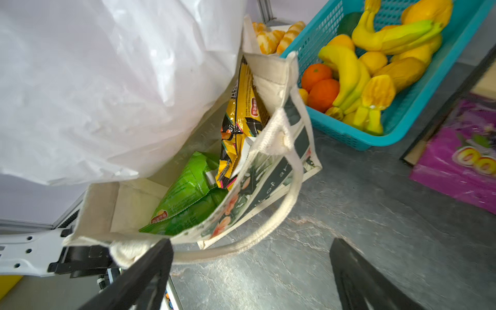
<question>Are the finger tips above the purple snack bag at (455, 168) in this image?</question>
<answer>no</answer>
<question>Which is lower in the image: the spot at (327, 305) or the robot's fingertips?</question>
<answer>the spot at (327, 305)</answer>
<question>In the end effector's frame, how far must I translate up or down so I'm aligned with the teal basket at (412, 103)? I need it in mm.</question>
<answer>up 31</answer>
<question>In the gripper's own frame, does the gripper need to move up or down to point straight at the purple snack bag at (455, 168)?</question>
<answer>down</answer>
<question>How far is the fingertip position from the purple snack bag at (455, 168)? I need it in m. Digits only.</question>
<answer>0.293</answer>
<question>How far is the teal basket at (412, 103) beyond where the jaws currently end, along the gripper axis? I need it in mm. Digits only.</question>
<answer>182</answer>
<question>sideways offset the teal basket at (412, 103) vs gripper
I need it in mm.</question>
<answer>right 231</answer>
